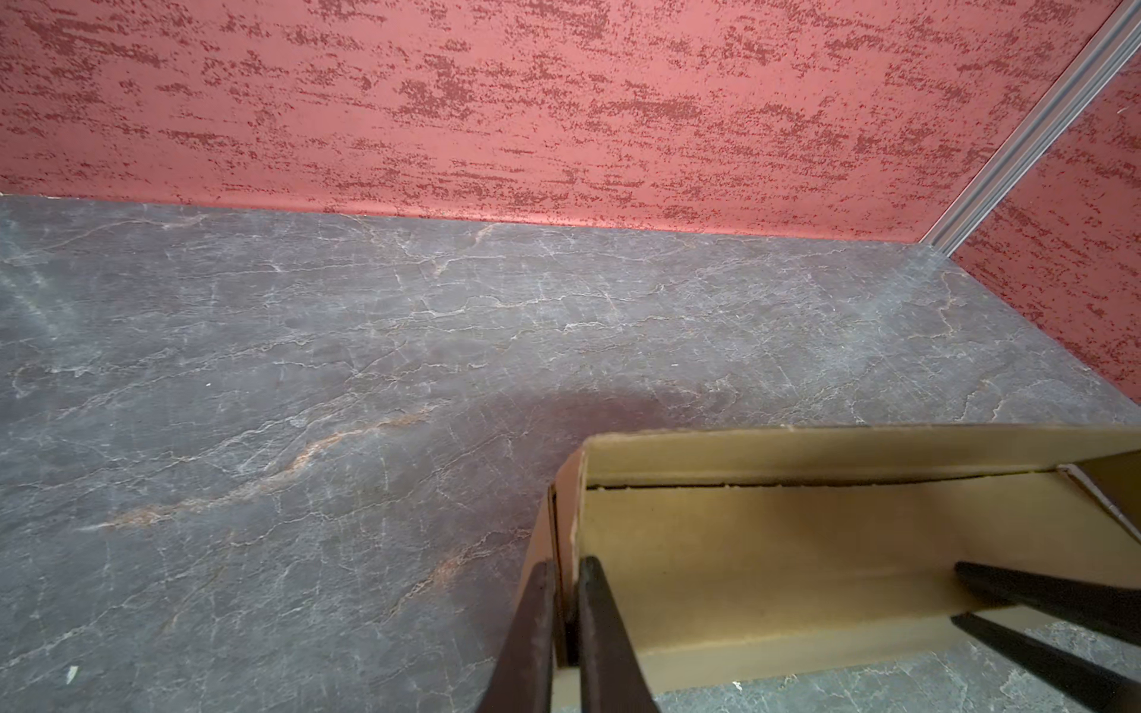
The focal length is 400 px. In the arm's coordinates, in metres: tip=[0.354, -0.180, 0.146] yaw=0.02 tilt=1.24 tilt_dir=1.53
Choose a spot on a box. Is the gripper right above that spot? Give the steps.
Box: pixel (707, 511)
Where the gripper would land: (562, 586)
Offset right in the picture ≈ 0.042 m
Offset up in the picture ≈ 0.019 m
Picture right, in the arm's axes = (cos(yaw), sin(yaw)) = (cos(0.02), sin(0.02)) = (1.000, 0.020)
Picture up, in the arm's axes = (-sin(yaw), cos(yaw)) = (-0.020, 1.000)
Move = offset right · picture right + offset up · picture up = 0.042 · (1.000, 0.020) + 0.019 · (-0.020, 1.000) = (0.042, 0.020) m
New position = tip + move = (0.354, -0.180) + (0.042, 0.020) = (0.396, -0.160) m
Distance to move = √(0.042² + 0.020²) = 0.047 m
Lined up (within 0.02 m)? 0.047 ≥ 0.02, so no
